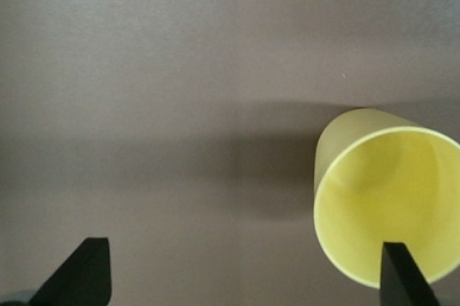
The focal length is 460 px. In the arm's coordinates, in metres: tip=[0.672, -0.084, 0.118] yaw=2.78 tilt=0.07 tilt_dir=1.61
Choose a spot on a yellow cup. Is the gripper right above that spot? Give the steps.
Yellow cup: pixel (394, 179)
Where the gripper would land: (253, 165)
Error right in the picture ≈ 0.086 m
Error up in the picture ≈ -0.010 m
Picture right, in the arm's axes = (cos(yaw), sin(yaw)) = (cos(2.78), sin(2.78)) = (-0.935, 0.354)
Picture up, in the arm's axes = (-sin(yaw), cos(yaw)) = (-0.354, -0.935)
Move = error right · picture right + error up · picture up = 0.086 · (-0.935, 0.354) + (-0.010) · (-0.354, -0.935) = (-0.077, 0.040) m
Target = tip + move = (0.672, -0.084) + (-0.077, 0.040) = (0.595, -0.044) m
Distance to move = √((-0.077)² + 0.040²) = 0.087 m
Lined up (within 0.02 m)? 0.087 ≥ 0.02, so no
